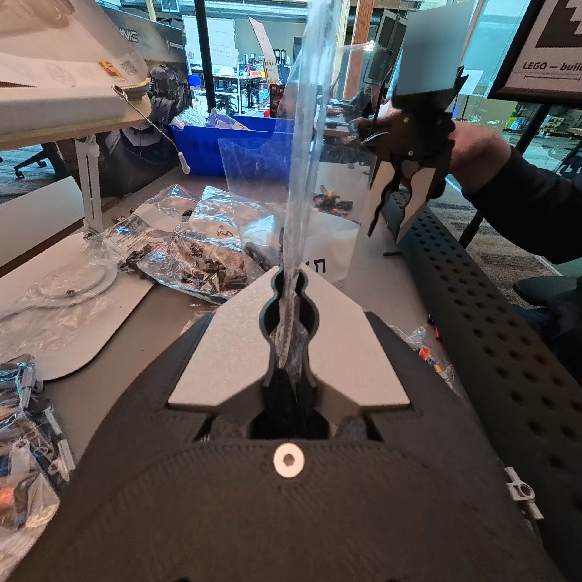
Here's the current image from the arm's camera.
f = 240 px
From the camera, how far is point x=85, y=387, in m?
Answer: roughly 0.198 metres
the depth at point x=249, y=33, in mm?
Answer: roughly 4491 millimetres
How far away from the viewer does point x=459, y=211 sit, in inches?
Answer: roughly 96.1 inches
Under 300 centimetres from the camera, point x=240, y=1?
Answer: no
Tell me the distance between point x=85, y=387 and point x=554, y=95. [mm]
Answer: roughly 980 millimetres
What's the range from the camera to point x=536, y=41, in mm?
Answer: roughly 538 millimetres
